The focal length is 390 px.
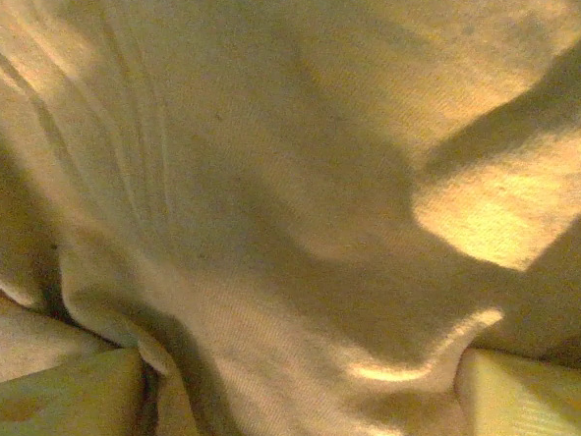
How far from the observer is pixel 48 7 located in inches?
3.31

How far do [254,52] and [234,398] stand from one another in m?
0.07

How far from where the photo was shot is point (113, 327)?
0.09 m

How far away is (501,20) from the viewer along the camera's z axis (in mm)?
68

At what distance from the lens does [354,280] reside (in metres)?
0.08

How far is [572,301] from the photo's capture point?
0.258 feet

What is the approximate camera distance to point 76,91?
0.08 m

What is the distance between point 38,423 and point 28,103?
0.206 ft

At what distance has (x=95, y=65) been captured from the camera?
0.08m

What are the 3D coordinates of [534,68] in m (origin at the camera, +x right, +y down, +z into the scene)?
(0.045, -0.027, 0.069)

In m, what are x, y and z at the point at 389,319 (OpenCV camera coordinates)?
(0.020, 0.020, 0.076)

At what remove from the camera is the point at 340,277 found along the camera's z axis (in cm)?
7.6

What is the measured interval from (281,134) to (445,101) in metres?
0.03

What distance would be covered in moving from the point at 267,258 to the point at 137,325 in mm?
37

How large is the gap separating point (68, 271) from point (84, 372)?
0.02 metres

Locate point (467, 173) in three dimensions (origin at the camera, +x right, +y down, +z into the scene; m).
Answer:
(0.031, -0.008, 0.067)

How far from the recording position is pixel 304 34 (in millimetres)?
68

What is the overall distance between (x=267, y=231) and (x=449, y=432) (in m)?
0.06
